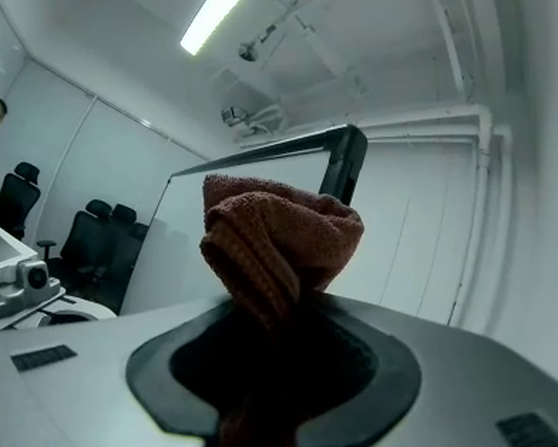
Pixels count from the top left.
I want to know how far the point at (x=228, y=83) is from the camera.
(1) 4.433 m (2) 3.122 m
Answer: 2
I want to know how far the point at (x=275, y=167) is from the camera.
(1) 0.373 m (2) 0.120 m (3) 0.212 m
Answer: 3
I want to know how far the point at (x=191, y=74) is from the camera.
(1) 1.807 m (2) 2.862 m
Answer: 2
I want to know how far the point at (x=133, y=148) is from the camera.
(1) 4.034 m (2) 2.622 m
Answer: 2
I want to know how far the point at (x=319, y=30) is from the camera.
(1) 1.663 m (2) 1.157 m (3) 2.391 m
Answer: 1
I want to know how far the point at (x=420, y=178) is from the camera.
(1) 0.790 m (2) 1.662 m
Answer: 2
